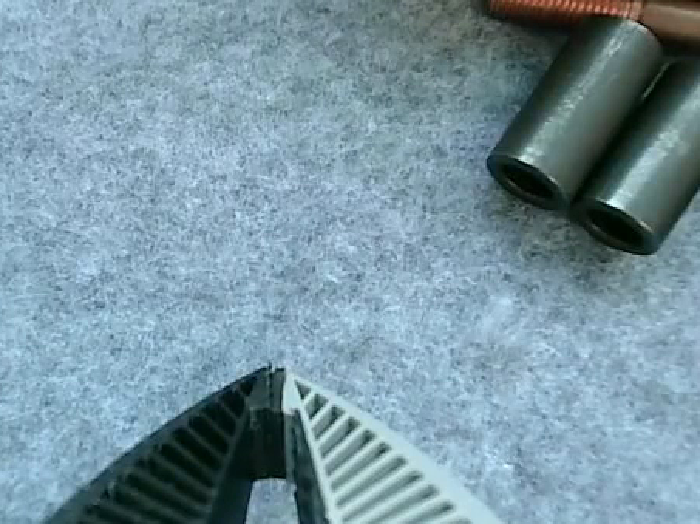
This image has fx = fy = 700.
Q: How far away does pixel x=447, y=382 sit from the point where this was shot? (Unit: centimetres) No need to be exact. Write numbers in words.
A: Thirteen centimetres.
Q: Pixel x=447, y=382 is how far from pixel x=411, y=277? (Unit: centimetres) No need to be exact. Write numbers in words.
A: Two centimetres.
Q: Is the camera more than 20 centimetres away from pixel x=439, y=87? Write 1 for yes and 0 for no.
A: 0
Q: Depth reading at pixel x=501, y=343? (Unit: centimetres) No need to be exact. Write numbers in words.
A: Fourteen centimetres.
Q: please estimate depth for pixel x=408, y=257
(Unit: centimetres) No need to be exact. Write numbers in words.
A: Fourteen centimetres.
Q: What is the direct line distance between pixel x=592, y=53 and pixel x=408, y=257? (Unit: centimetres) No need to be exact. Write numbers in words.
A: Five centimetres.
